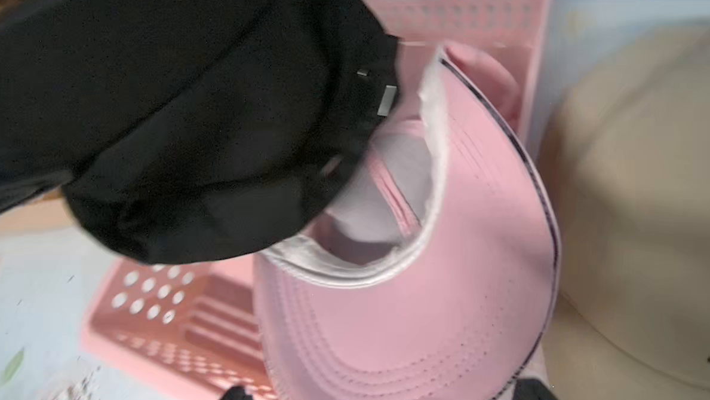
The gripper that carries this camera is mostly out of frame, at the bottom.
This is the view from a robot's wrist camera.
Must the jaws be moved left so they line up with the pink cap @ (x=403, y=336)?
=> no
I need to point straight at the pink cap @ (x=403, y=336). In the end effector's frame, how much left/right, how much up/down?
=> right by 1.4 centimeters; down by 7.4 centimeters
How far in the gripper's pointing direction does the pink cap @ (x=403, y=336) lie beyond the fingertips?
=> ~8.4 centimeters
